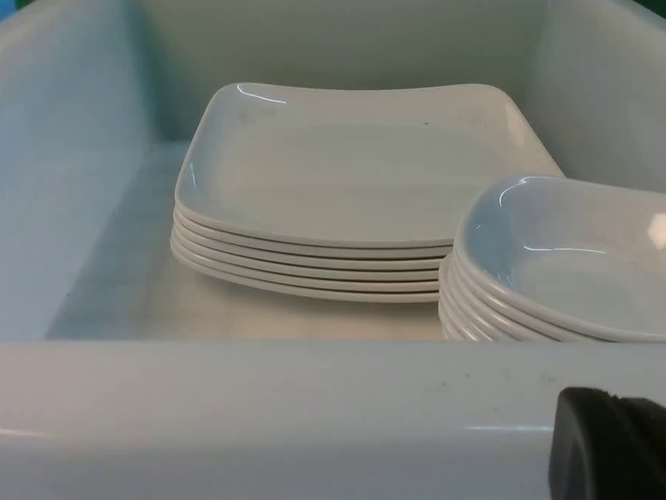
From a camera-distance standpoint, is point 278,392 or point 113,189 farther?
point 113,189

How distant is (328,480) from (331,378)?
0.80 inches

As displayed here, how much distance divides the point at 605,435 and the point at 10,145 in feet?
1.129

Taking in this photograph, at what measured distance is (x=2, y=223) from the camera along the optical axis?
35.0 centimetres

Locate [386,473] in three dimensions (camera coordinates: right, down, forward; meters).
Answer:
(0.011, 0.044, 0.133)

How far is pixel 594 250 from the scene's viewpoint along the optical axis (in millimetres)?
313

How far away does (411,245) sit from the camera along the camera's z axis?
353mm

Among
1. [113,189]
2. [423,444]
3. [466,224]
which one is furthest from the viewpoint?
[113,189]

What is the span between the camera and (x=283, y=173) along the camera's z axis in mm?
454

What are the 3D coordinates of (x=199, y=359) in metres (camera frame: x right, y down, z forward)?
(-0.029, 0.024, 0.147)

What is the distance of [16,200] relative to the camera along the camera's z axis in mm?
364

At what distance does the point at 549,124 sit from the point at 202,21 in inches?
11.53

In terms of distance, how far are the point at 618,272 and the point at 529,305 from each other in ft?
0.259

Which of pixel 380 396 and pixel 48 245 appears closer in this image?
pixel 380 396

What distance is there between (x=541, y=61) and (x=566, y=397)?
1.676ft

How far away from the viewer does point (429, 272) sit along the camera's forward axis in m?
0.360

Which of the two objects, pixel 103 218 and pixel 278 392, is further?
pixel 103 218

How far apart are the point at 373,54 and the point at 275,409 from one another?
481 mm

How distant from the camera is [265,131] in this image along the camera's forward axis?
0.506m

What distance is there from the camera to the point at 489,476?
0.434 ft

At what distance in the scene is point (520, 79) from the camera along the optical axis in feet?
1.917

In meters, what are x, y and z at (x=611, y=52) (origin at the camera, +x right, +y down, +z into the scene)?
(0.186, -0.132, 0.451)

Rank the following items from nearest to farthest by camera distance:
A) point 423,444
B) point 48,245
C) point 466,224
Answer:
point 423,444
point 466,224
point 48,245
